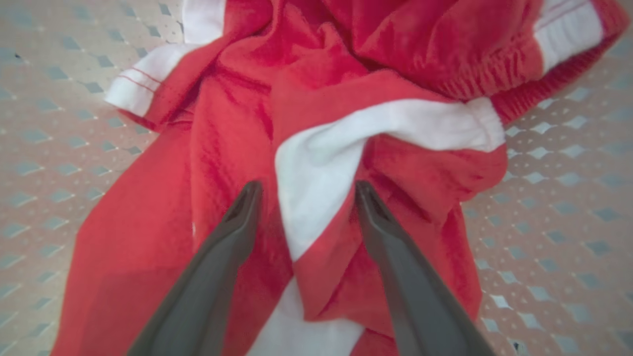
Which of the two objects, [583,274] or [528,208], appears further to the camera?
[528,208]

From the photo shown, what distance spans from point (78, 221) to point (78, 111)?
55mm

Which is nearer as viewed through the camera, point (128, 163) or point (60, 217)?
point (60, 217)

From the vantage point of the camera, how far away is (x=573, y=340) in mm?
76

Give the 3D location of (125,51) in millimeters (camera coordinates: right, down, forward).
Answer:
(-93, -58, 115)

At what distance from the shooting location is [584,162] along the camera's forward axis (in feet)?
0.288

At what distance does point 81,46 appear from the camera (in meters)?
0.098

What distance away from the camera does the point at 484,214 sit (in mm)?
128

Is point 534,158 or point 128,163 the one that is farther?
point 128,163

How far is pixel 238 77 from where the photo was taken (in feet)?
0.406

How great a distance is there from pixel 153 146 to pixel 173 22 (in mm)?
68

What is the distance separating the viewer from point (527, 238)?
0.338ft

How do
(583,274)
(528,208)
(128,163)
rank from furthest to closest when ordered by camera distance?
1. (128,163)
2. (528,208)
3. (583,274)

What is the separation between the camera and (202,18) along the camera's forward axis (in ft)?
0.439

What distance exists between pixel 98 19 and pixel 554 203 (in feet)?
0.682

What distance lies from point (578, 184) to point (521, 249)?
0.035 meters

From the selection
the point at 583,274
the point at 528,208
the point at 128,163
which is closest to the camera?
the point at 583,274

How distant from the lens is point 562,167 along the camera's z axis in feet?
0.313

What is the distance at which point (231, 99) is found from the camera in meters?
0.125

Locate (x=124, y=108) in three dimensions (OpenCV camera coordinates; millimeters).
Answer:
(-95, -30, 117)

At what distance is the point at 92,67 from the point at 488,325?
21.8 cm

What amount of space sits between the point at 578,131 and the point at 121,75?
203mm

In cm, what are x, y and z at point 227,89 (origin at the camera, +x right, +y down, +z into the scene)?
(-4.7, -4.3, 12.7)
